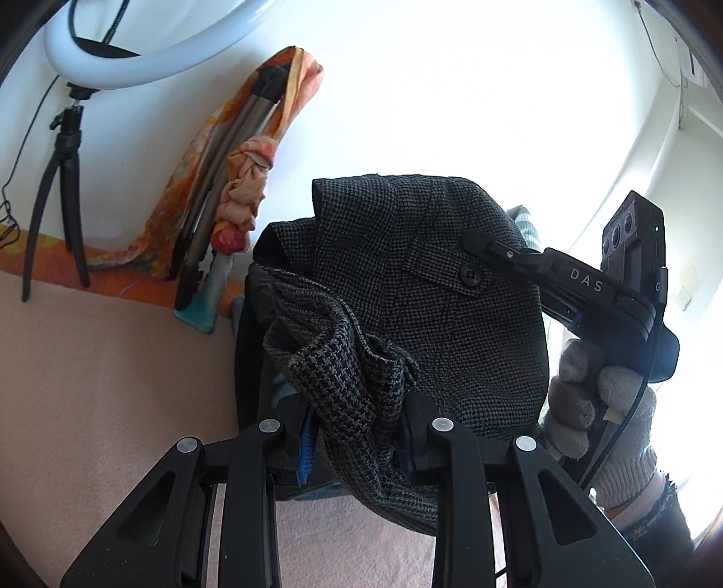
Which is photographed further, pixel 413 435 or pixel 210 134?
pixel 210 134

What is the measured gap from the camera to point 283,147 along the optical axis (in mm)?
297

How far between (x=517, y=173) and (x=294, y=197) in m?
0.465

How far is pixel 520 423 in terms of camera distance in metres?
0.154

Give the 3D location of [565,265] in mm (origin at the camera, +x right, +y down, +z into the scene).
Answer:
(111, -18, 116)

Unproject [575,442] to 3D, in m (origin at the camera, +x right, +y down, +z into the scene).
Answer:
(0.143, 0.092, 0.121)

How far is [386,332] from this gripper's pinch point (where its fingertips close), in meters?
0.051

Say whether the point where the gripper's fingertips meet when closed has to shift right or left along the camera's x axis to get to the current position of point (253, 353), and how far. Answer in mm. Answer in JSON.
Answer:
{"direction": "left", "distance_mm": 96}

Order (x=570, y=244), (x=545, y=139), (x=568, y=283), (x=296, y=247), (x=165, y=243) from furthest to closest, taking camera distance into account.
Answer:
(x=570, y=244)
(x=545, y=139)
(x=165, y=243)
(x=296, y=247)
(x=568, y=283)

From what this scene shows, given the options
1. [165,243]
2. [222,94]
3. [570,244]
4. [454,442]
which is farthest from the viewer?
[570,244]

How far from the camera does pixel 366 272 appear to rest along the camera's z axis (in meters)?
0.178

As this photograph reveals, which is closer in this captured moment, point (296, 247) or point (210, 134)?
point (296, 247)

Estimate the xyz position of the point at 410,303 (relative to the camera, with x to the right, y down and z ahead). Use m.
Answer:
(0.035, 0.002, 0.181)

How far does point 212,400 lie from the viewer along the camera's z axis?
0.791 ft

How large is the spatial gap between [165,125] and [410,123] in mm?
321

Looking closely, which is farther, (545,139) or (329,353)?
(545,139)

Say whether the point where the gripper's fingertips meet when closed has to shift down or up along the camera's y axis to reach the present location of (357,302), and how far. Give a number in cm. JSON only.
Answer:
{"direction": "up", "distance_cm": 3.4}

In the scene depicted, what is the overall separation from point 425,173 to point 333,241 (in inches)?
12.33

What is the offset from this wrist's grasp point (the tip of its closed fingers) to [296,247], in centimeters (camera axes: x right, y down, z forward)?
(-3.8, -6.9, 4.5)

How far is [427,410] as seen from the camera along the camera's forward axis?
0.088 meters

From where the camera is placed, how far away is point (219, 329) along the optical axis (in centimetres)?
31.5

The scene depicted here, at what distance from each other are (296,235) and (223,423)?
19.4 centimetres

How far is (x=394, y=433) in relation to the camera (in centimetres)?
9.4

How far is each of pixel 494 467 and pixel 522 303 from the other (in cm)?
14.3

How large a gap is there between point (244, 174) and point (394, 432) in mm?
230

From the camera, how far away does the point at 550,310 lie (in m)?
0.180

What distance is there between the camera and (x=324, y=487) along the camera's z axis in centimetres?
17.9
